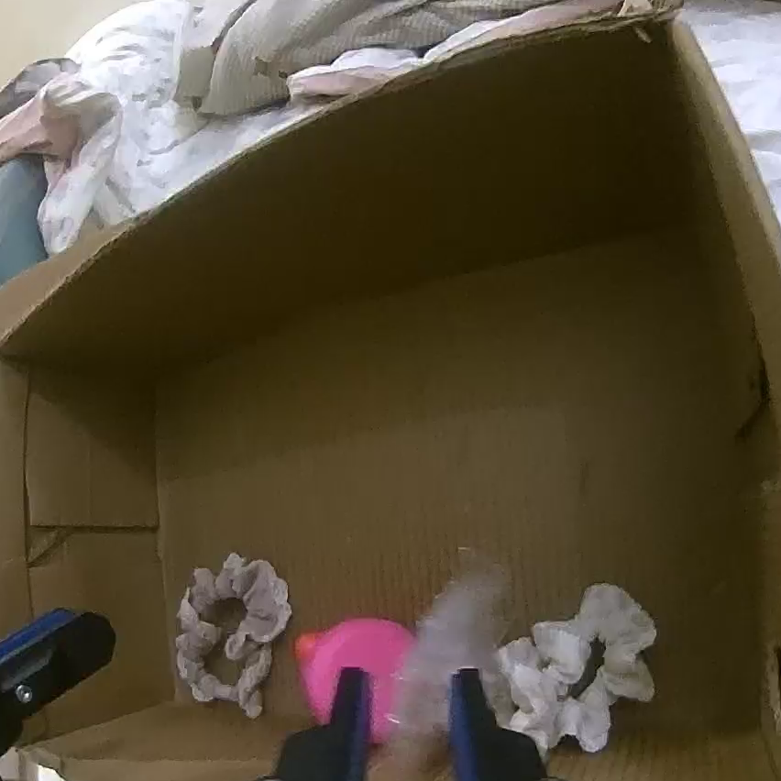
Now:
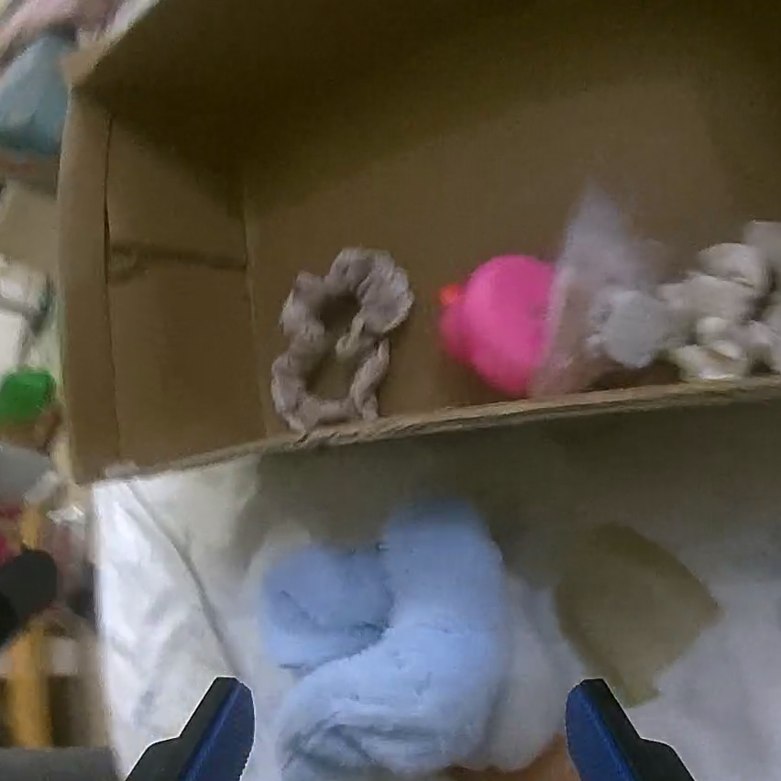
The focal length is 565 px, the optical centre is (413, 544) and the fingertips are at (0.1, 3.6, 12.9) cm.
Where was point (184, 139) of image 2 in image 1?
[100, 397]
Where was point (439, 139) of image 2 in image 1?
[322, 448]
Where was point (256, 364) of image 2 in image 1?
[166, 627]
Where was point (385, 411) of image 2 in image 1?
[268, 704]
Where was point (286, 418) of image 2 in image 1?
[190, 685]
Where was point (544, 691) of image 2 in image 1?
out of view
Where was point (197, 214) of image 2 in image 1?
[111, 481]
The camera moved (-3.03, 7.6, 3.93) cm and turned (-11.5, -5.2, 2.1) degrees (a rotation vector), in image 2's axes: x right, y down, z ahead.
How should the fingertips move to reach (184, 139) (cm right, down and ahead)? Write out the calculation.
Match in image 1: (100, 397)
Lens distortion: too large to triangulate
Depth by eye ≈ 20.4 cm
Right of the camera ≈ -11.1 cm
Down from the camera ≈ -19.6 cm
Offset = (right, down, depth) - fingertips = (-11.1, -19.6, 20.4) - (0.1, 3.6, 12.9) = (-11.2, -23.2, 7.5) cm
Between the fingers? no
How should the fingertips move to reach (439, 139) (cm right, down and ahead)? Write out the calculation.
Match in image 1: (322, 448)
Lens distortion: too large to triangulate
Depth by eye ≈ 18.2 cm
Right of the camera ≈ 1.0 cm
Down from the camera ≈ -16.1 cm
Offset = (right, down, depth) - fingertips = (1.0, -16.1, 18.2) - (0.1, 3.6, 12.9) = (0.9, -19.7, 5.3) cm
Between the fingers? no
